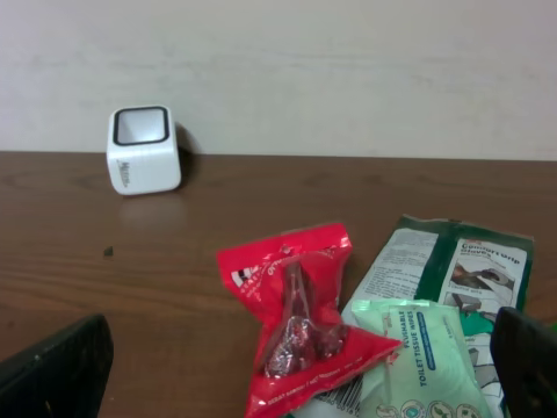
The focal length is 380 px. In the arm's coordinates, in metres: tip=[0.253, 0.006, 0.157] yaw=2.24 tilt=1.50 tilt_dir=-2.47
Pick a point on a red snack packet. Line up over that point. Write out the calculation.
Red snack packet: at (282, 272)
Going straight down, the gripper lands: below the image
Gap right in the image ≈ -0.012 m
Gap up in the image ≈ 0.149 m
Image right, in the arm's axes = (cos(yaw), sin(yaw)) = (cos(2.24), sin(2.24)) = (-0.620, 0.784)
Image up, in the arm's axes = (-sin(yaw), cos(yaw)) = (-0.784, -0.620)
Move = gap right * image right + gap up * image up = -0.012 * (-0.620, 0.784) + 0.149 * (-0.784, -0.620) = (-0.109, -0.102) m
New position = tip + move = (0.253, 0.006) + (-0.109, -0.102) = (0.144, -0.096) m
Length of the move = sqrt((-0.109)^2 + (-0.102)^2) = 0.149 m
Lined up before moving (within 0.02 m)? 0.149 >= 0.02, so no
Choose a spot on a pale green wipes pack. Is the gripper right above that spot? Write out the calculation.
Pale green wipes pack: at (419, 384)
Going straight down, the gripper lands: below the image
Gap right in the image ≈ 0.070 m
Gap up in the image ≈ 0.079 m
Image right, in the arm's axes = (cos(yaw), sin(yaw)) = (cos(2.24), sin(2.24)) = (-0.620, 0.784)
Image up, in the arm's axes = (-sin(yaw), cos(yaw)) = (-0.784, -0.620)
Move = gap right * image right + gap up * image up = 0.070 * (-0.620, 0.784) + 0.079 * (-0.784, -0.620) = (-0.105, 0.006) m
New position = tip + move = (0.253, 0.006) + (-0.105, 0.006) = (0.148, 0.012) m
Length of the move = sqrt((-0.105)^2 + 0.006^2) = 0.105 m
Lined up (within 0.02 m)? 0.105 >= 0.02, so no
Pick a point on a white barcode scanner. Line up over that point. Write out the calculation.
White barcode scanner: at (143, 149)
Going straight down, the gripper lands: below the image
Gap right in the image ≈ -0.197 m
Gap up in the image ≈ 0.381 m
Image right, in the arm's axes = (cos(yaw), sin(yaw)) = (cos(2.24), sin(2.24)) = (-0.620, 0.784)
Image up, in the arm's axes = (-sin(yaw), cos(yaw)) = (-0.784, -0.620)
Move = gap right * image right + gap up * image up = -0.197 * (-0.620, 0.784) + 0.381 * (-0.784, -0.620) = (-0.177, -0.391) m
New position = tip + move = (0.253, 0.006) + (-0.177, -0.391) = (0.076, -0.385) m
Length of the move = sqrt((-0.177)^2 + (-0.391)^2) = 0.429 m
Lined up before moving (within 0.02 m)? 0.429 >= 0.02, so no
